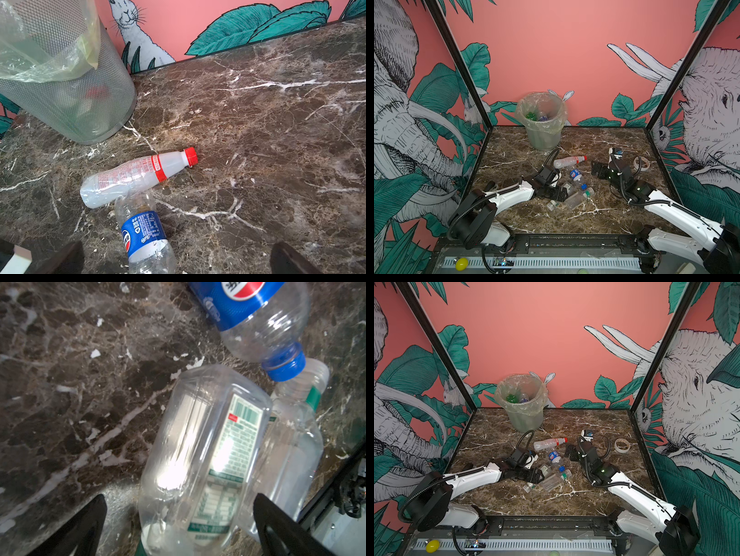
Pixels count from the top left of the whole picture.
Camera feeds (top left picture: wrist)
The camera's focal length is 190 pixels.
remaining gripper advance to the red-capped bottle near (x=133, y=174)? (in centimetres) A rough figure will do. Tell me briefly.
20 centimeters from the fingertips.
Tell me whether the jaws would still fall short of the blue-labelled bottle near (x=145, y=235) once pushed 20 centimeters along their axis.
No.
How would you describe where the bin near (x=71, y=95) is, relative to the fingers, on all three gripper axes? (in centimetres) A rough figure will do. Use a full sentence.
It needs 19 centimeters to the left, 1 centimeter up and 29 centimeters forward.
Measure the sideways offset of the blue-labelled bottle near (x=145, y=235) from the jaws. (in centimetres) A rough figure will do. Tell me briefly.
Looks like 4 centimeters to the left.
